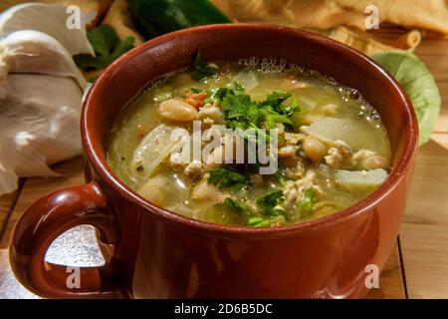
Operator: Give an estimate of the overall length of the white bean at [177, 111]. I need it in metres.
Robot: 0.015 meters
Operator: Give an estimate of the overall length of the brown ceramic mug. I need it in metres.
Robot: 0.134 meters
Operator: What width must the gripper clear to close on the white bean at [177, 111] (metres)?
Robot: 0.008 meters
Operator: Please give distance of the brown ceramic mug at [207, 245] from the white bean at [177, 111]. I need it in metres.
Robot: 0.079 meters
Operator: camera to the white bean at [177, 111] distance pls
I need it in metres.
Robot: 0.337 meters
